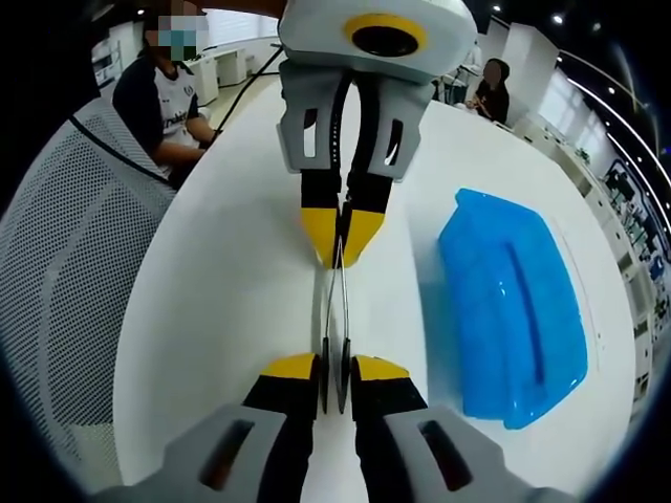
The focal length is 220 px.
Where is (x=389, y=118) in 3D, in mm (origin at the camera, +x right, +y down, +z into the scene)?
(28, -74, 100)

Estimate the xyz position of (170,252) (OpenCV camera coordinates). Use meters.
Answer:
(-0.139, -0.004, 0.147)

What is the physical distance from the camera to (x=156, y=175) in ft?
0.525

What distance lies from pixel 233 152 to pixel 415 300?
9.96 inches

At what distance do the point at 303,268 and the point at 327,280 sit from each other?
0.062ft

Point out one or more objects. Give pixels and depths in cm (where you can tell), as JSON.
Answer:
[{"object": "container", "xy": [514, 304], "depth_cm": 15.2}, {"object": "seated person", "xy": [169, 94]}, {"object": "tweezers", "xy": [346, 354], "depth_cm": 11.9}]

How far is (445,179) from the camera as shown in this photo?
0.785ft

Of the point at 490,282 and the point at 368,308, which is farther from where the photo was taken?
the point at 368,308

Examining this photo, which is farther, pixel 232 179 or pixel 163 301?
pixel 232 179

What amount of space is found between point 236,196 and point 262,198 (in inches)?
1.06

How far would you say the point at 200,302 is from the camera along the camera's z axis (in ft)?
0.428

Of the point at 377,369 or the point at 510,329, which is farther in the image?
the point at 510,329

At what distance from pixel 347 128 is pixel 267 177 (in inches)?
6.14

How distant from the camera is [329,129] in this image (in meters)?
0.103

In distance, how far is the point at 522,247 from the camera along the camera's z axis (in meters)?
0.173

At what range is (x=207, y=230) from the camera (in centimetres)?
16.3

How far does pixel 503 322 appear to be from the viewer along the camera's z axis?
0.091 metres

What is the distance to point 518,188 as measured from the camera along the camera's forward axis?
0.276 m
